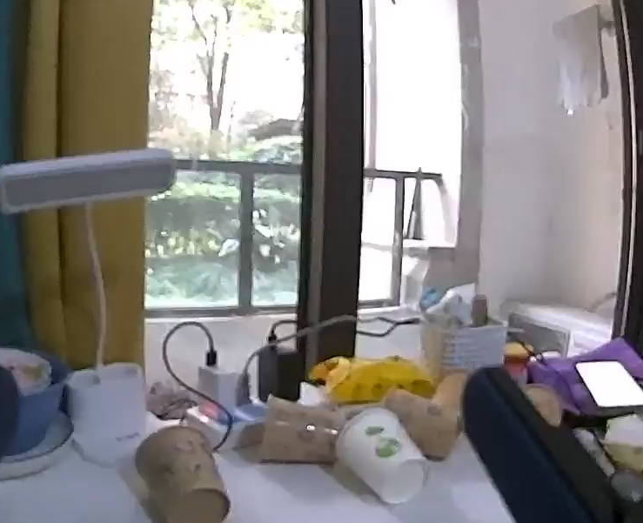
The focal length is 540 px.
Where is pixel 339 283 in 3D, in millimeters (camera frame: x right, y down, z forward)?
(26, 31, 757)

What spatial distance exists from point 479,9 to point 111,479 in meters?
1.76

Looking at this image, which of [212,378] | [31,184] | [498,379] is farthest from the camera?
[212,378]

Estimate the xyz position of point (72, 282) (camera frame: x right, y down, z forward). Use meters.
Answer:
(-0.266, 0.025, 0.530)

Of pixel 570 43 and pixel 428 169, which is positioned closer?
pixel 570 43

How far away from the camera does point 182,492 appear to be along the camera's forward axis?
382 millimetres

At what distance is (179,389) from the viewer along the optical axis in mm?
702

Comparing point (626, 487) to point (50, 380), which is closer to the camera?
point (626, 487)

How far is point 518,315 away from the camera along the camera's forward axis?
241.7cm

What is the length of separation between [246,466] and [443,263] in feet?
6.64

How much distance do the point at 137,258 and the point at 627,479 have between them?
55.0 centimetres

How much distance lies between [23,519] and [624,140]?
1.35m

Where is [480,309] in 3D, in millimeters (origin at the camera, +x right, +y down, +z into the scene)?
(215, 65, 694)

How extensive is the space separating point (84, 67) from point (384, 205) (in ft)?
6.83

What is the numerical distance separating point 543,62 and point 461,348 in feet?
5.34

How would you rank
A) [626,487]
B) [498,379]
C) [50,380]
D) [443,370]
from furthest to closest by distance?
[443,370]
[50,380]
[498,379]
[626,487]

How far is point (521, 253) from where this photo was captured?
2.39 meters

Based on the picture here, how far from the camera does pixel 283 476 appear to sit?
0.51 metres

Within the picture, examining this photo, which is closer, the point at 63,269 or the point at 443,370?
the point at 63,269

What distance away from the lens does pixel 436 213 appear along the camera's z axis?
8.010ft

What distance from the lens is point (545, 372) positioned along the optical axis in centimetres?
65.8

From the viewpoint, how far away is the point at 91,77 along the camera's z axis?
48.4cm

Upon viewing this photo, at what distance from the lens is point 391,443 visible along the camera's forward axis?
1.552ft
